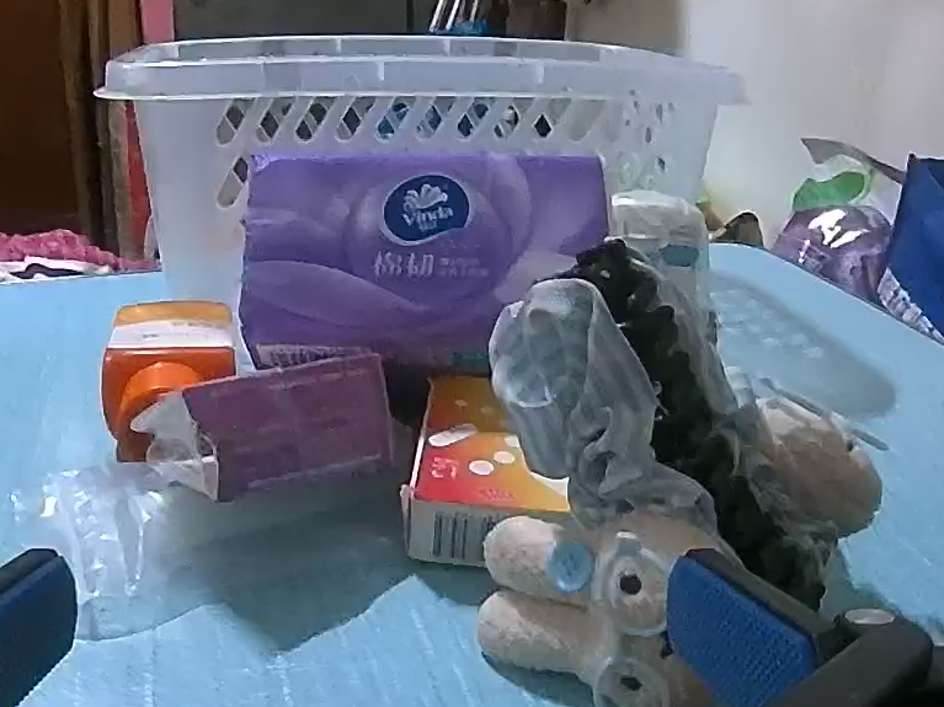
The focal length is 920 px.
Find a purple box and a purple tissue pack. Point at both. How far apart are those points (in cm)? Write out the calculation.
Purple box: pixel (289, 437), depth ~ 25.3 cm
Purple tissue pack: pixel (426, 252), depth ~ 28.9 cm
Difference across the image ~ 6.8 cm
Depth difference = 28.9 - 25.3 = 3.6 cm
Distance = sqrt(difference across the image**2 + depth difference**2) = sqrt(6.8**2 + 3.6**2) = 7.7 cm
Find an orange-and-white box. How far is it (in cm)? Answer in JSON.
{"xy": [474, 478], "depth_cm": 25.9}
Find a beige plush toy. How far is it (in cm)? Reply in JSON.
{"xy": [585, 601], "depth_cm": 20.7}
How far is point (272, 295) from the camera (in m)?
0.286
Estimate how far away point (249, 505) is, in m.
0.267
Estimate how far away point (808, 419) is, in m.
0.212
